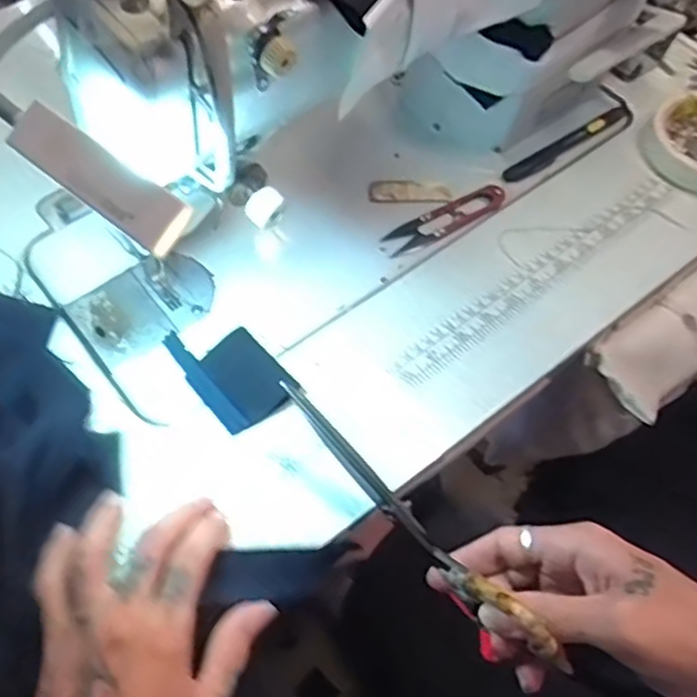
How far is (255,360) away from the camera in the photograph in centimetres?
45.4

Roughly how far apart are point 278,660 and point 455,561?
773 millimetres

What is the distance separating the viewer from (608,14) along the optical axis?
54.4 cm

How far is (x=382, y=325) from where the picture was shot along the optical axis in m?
0.496

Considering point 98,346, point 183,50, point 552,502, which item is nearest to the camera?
point 183,50

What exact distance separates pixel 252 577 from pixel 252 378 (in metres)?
0.124

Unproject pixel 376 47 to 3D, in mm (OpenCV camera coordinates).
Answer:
(12, -152, 374)

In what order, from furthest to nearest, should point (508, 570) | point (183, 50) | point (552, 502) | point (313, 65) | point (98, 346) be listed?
point (552, 502), point (98, 346), point (508, 570), point (313, 65), point (183, 50)

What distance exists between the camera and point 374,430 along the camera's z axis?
0.456m

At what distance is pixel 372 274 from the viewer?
1.698 feet

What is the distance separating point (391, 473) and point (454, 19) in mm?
260

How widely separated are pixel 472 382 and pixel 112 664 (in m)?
0.281

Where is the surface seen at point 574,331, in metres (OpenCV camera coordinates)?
(0.151, -0.011, 0.525)

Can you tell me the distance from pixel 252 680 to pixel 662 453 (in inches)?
25.81

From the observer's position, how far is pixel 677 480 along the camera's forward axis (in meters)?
0.721

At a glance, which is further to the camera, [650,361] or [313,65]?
[650,361]

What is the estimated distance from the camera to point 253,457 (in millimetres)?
435

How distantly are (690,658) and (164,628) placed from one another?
9.54 inches

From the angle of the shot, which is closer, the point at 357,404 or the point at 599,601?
the point at 599,601

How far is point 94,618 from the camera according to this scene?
32.8 cm

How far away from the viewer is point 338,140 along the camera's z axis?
1.838 ft

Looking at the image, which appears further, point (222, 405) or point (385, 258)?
point (385, 258)

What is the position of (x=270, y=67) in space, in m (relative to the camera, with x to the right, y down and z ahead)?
(-0.035, -0.120, 0.308)
